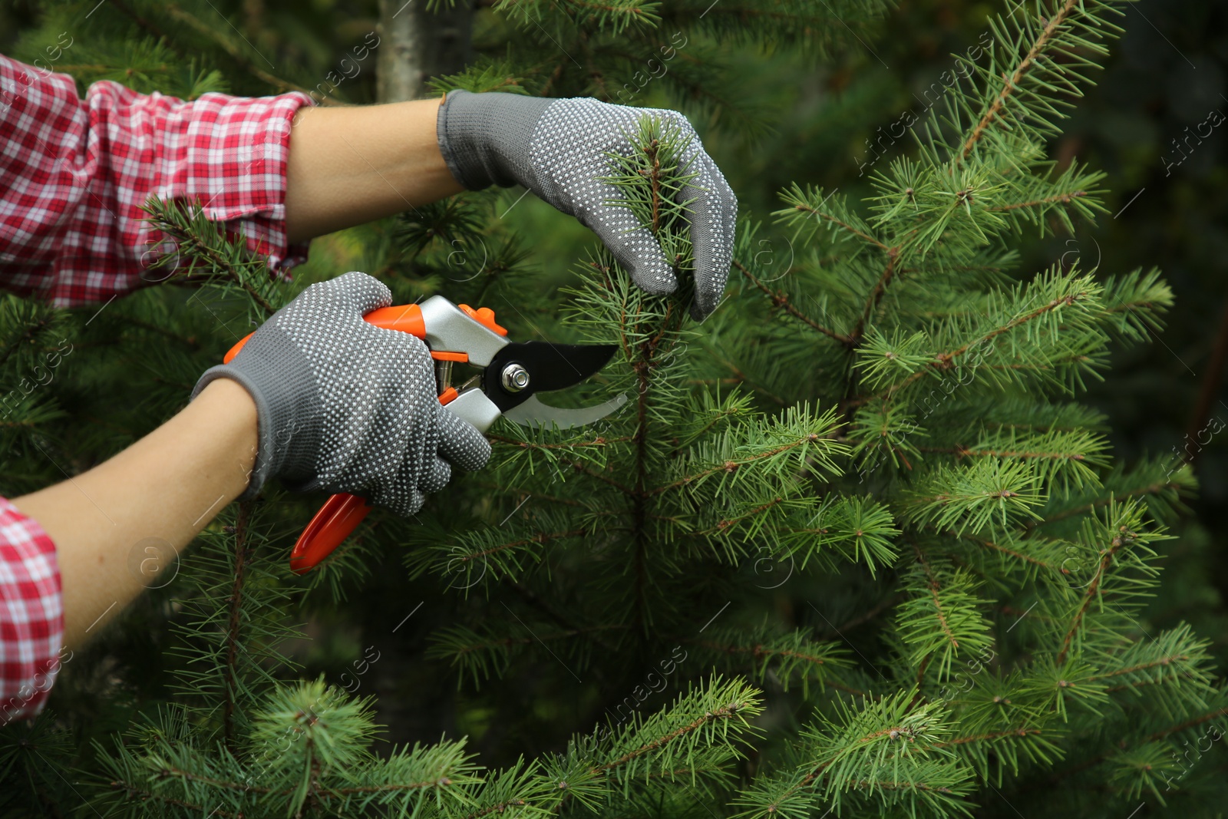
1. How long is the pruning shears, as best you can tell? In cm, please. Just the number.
20.9
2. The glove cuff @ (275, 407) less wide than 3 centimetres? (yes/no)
No.
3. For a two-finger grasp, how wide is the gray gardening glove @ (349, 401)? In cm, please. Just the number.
11.7
